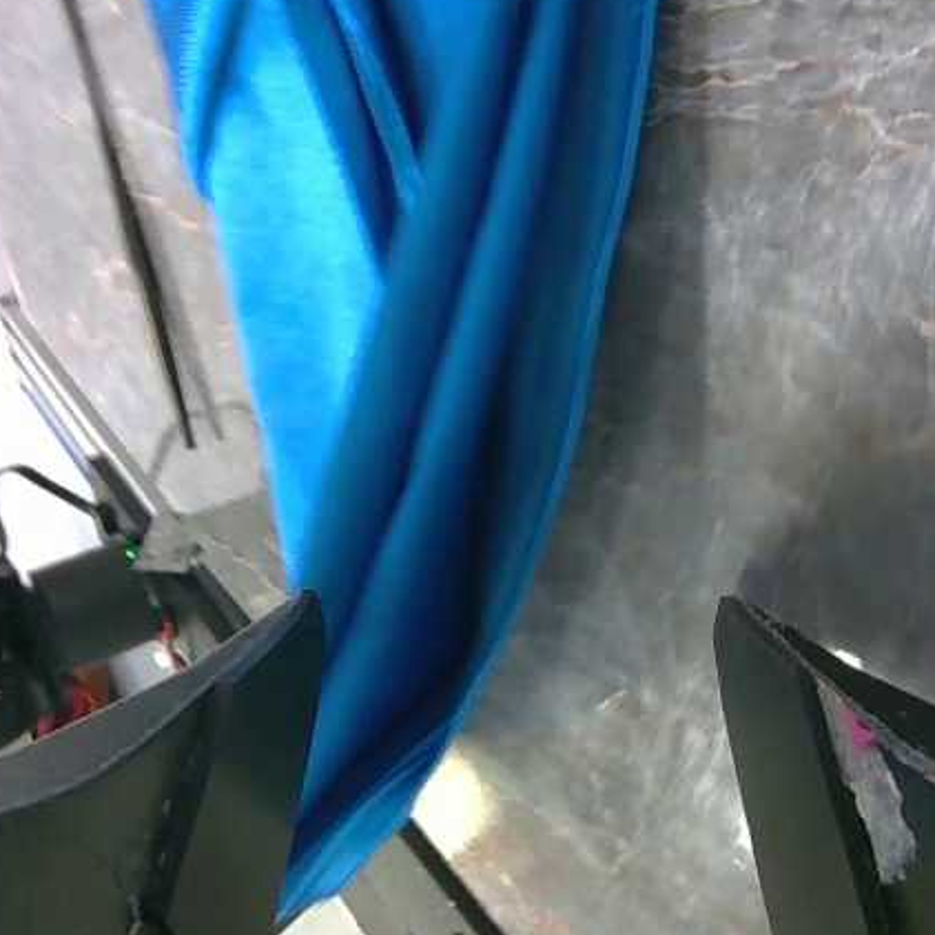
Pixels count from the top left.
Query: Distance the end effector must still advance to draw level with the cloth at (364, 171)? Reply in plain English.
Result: 7.8 cm from the fingertips.
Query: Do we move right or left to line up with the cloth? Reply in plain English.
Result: Hmm, left.
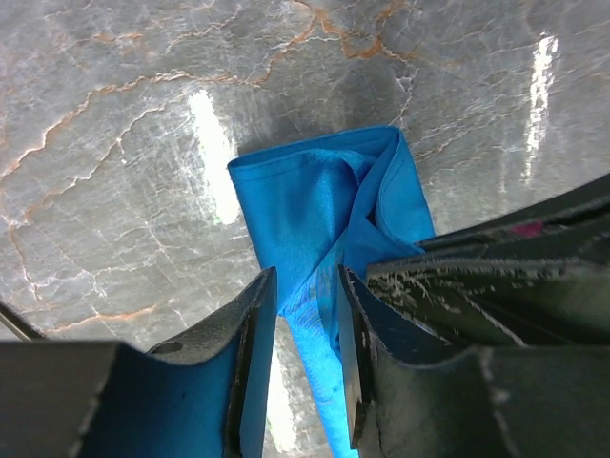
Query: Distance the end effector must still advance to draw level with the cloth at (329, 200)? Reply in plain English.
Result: 3.1 cm from the fingertips.
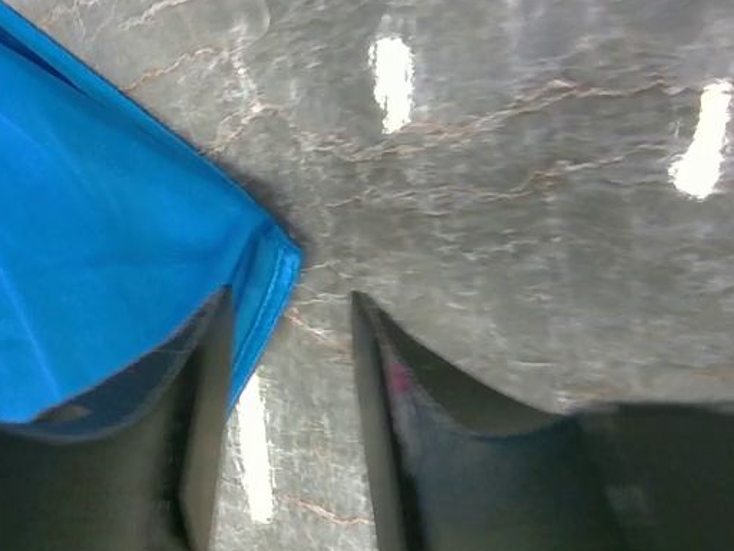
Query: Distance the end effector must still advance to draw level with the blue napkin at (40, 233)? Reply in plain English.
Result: 7.8 cm from the fingertips.
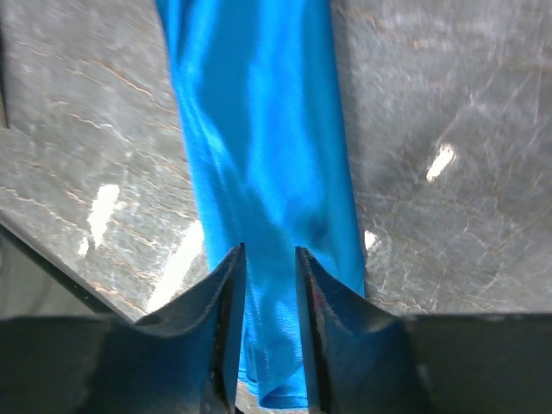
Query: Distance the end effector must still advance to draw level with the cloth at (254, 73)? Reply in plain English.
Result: 6.1 cm from the fingertips.
